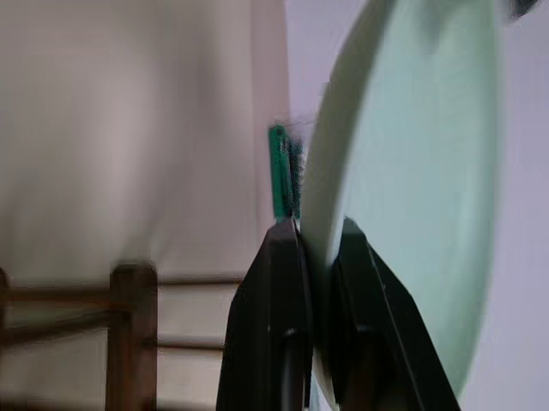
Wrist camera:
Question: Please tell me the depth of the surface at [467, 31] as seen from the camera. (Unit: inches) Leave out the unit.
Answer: 6

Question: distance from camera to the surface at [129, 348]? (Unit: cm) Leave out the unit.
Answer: 21

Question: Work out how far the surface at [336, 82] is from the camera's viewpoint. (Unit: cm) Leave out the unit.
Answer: 7

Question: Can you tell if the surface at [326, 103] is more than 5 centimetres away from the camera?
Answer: Yep.

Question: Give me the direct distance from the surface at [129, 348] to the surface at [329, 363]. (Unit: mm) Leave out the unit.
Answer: 184

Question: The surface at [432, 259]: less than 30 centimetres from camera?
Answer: Yep.

